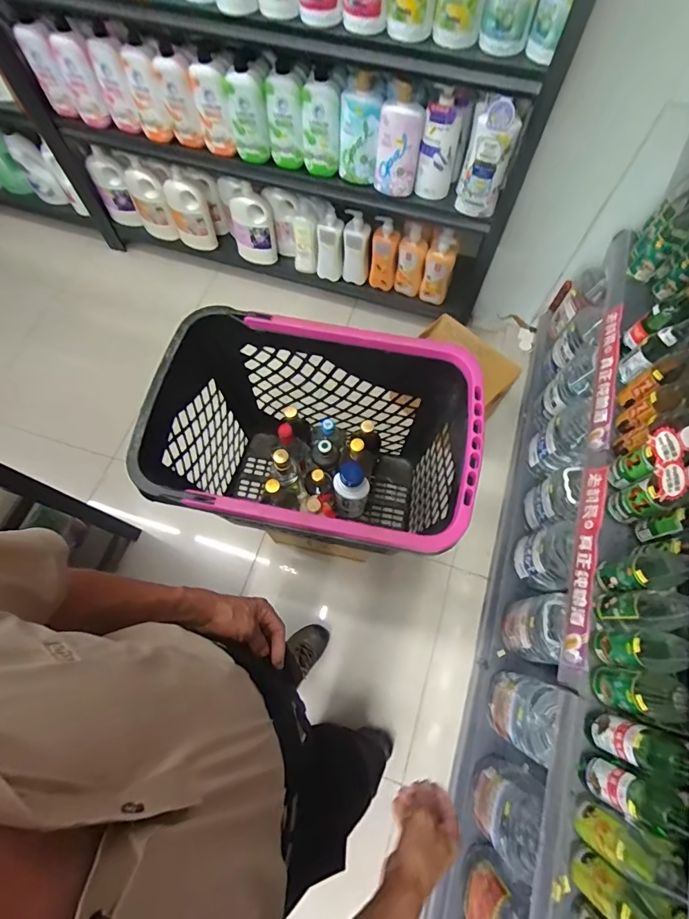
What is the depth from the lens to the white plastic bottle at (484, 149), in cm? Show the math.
Opposite edges: (503, 96), (474, 217)
Actual span across the line of sight: about 30.7 cm
Span in the image = sqrt((503 - 474)^2 + (217 - 96)^2) = 124 px
Focal length: about 430 px
Depth = focal length * actual span / span in the image = 430 * 30.7 / 124 = 106.5 cm
